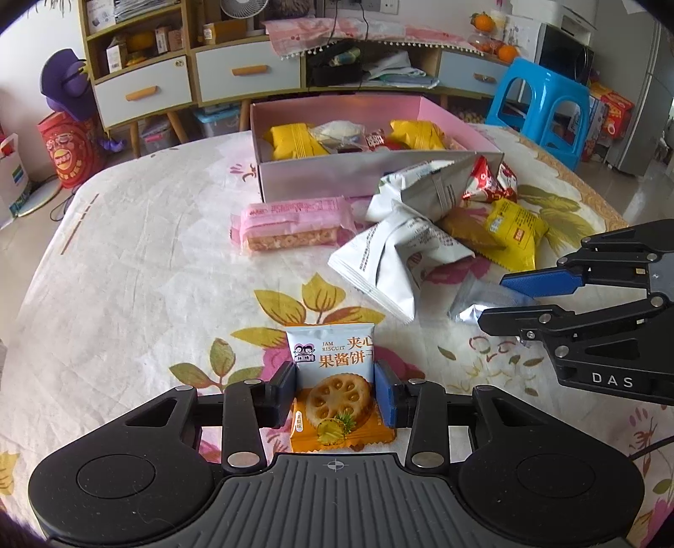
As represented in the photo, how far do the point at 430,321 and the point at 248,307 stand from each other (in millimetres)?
118

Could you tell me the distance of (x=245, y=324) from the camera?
7.64 inches

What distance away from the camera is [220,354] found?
0.179 metres

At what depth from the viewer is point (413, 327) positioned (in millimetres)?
193

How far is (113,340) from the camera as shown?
18.0 cm

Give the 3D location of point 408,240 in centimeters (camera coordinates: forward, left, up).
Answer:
(17.8, -4.1, 3.0)

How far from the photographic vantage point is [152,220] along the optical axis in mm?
263

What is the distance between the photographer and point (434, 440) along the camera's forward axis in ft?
0.223

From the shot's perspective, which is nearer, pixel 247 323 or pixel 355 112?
pixel 247 323

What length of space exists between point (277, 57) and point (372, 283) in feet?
3.396

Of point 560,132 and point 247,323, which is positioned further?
point 560,132

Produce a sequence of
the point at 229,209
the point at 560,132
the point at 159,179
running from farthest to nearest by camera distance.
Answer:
the point at 560,132 → the point at 159,179 → the point at 229,209

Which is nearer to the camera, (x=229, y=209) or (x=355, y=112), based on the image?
(x=229, y=209)

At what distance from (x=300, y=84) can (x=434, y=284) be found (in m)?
1.047

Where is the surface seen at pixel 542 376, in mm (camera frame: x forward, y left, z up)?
(164, -131, -54)

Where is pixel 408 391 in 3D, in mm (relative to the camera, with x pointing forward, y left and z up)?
(102, -24, -34)

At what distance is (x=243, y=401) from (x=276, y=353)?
0.096 metres

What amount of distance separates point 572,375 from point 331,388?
10.8 centimetres

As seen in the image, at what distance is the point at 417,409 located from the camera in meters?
0.084

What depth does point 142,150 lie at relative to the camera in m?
0.983

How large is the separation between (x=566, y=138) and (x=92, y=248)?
1.892m

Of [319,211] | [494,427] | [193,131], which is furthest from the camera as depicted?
[193,131]

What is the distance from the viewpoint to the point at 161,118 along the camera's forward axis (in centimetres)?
93.6
